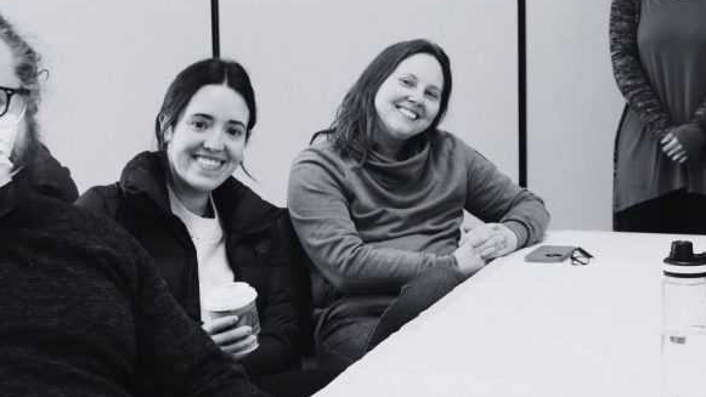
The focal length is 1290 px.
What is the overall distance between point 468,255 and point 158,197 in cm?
75

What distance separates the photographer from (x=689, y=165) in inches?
156

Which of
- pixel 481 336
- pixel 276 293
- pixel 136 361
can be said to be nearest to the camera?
pixel 136 361

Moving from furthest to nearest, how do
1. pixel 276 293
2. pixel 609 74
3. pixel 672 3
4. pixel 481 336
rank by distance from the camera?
pixel 609 74
pixel 672 3
pixel 276 293
pixel 481 336

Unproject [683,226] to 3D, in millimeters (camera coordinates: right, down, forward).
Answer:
(1058, 89, 4048)

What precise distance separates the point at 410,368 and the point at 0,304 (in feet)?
2.10

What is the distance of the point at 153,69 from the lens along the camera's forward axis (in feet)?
17.3

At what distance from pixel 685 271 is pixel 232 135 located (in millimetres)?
1301

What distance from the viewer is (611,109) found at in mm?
4742

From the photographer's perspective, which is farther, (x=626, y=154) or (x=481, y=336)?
(x=626, y=154)

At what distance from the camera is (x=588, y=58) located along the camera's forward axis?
15.5 feet

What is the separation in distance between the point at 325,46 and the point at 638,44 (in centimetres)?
148

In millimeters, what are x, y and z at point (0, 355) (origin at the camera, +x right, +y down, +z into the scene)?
(-407, 183, 1550)

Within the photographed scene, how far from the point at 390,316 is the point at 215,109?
576mm

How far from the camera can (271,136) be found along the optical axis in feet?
17.0

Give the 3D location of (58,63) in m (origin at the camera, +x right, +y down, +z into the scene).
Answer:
(-1.18, -0.54, 5.38)

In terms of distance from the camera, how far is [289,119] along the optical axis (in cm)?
517

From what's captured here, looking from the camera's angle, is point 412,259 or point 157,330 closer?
point 157,330

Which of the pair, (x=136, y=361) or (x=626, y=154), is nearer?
(x=136, y=361)

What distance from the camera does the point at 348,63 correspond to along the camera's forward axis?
201 inches

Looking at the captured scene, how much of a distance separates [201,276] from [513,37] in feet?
8.06

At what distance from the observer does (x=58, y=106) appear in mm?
5356

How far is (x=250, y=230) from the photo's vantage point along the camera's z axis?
277 cm
